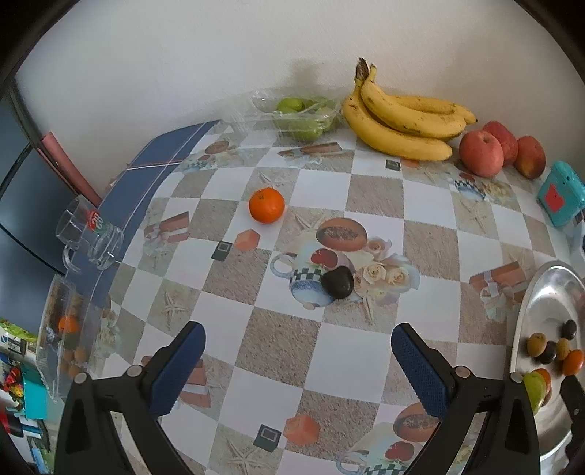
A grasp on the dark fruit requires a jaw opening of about 2.7 cm.
